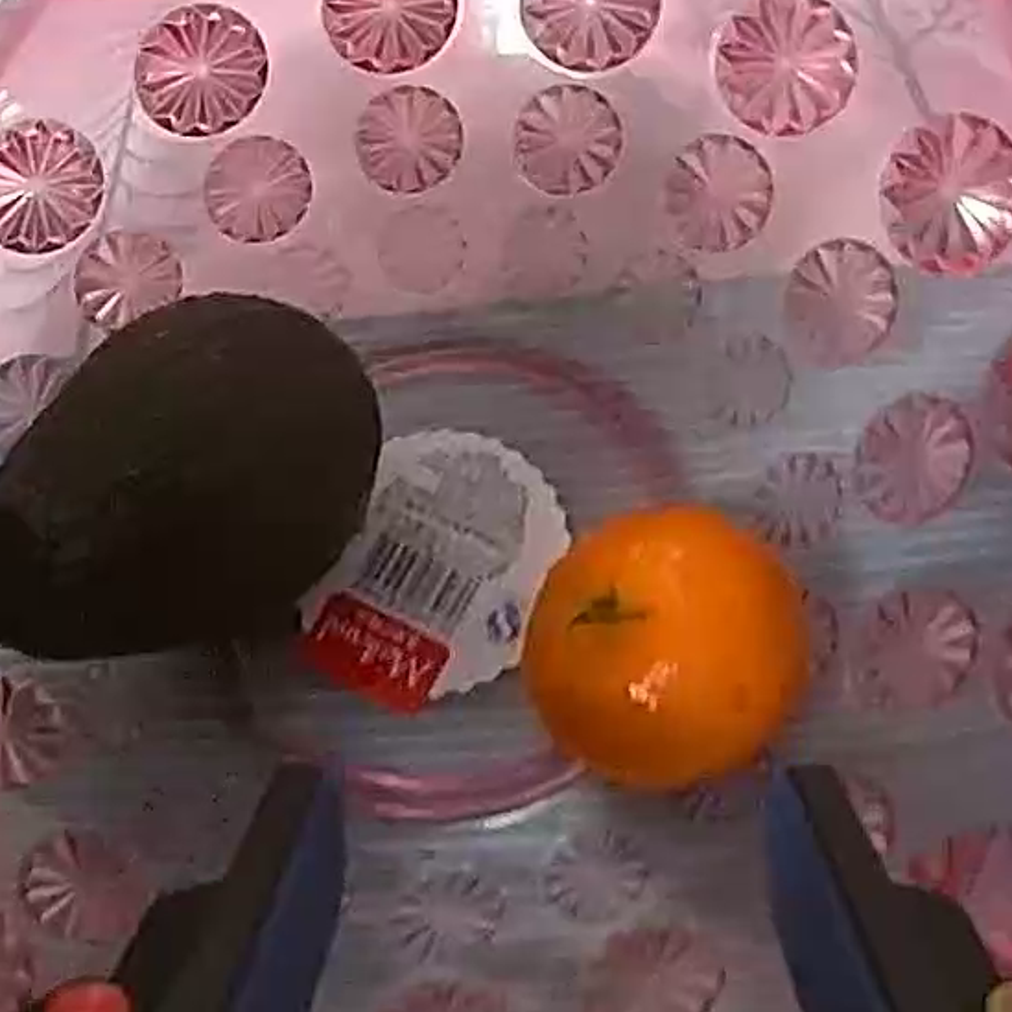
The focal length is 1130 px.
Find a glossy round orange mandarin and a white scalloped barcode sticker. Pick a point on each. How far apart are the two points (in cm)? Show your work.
Glossy round orange mandarin: pixel (670, 644), depth ≈ 16.3 cm
White scalloped barcode sticker: pixel (439, 552), depth ≈ 21.3 cm
Difference in the image plane ≈ 4.0 cm
Depth difference = 21.3 - 16.3 = 5.0 cm
Distance = √(difference in the image plane² + depth difference²) = √(4.0² + 5.0²) = 6.4 cm
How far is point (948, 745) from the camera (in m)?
0.162
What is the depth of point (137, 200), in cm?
22.4
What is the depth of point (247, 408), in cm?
17.5
